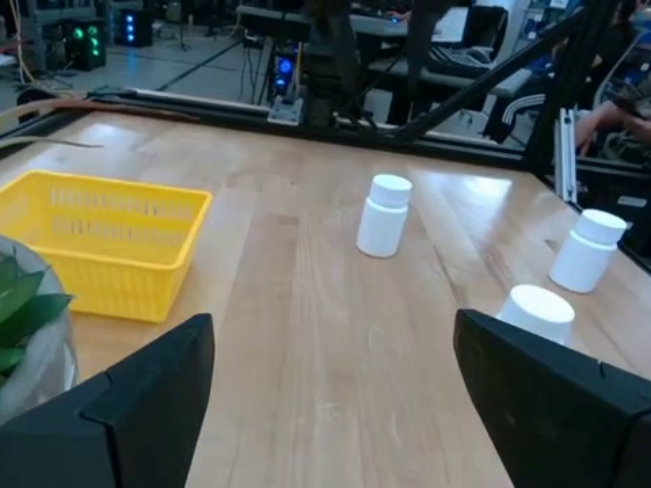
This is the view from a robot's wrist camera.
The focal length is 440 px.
Of the white bottle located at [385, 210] and the pot located at [45, 374], the object closer to the gripper's fingertips is the pot.
In the image, the sideways direction toward the basket located at [111, 229] for the gripper is left.
The way the basket located at [111, 229] must go, vertically in the frame, to land at the pot located at [45, 374] is down.
the pot located at [45, 374] is the destination; in depth from the camera, the basket located at [111, 229] goes closer
